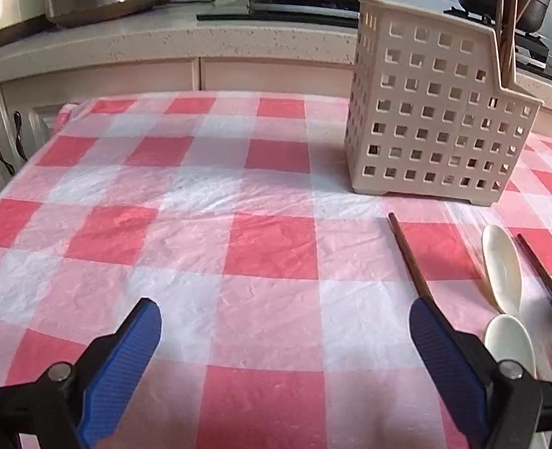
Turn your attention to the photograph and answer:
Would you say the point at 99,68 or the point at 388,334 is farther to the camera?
the point at 99,68

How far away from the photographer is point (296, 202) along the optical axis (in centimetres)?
25.1

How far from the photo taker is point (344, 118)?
0.38 m

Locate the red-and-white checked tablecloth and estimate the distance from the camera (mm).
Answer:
(178, 246), 209 mm

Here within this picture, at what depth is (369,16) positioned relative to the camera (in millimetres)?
193

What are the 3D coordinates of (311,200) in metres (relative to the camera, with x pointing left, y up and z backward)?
(-0.027, 0.018, -0.253)

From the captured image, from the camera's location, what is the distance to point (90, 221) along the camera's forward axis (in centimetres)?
22.4

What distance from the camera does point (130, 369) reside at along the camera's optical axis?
0.09 m

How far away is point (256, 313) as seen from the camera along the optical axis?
0.17m

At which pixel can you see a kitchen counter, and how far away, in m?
(123,37), 0.356 m

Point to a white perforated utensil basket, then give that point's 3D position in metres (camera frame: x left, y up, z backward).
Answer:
[435,114], at (-0.112, 0.077, -0.209)

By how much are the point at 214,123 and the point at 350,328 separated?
266 millimetres

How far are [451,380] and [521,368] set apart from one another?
21 millimetres

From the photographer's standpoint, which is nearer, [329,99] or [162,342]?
[162,342]

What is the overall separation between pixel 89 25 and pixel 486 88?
2.253 feet

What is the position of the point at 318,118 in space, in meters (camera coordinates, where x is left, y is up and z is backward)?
(-0.049, 0.121, -0.372)

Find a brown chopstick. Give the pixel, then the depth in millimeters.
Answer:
(535, 266), 202 millimeters

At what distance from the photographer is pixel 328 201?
252 mm

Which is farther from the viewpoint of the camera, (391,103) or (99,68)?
(99,68)

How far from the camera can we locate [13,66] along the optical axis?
1.200 feet

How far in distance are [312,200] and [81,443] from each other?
0.22 metres
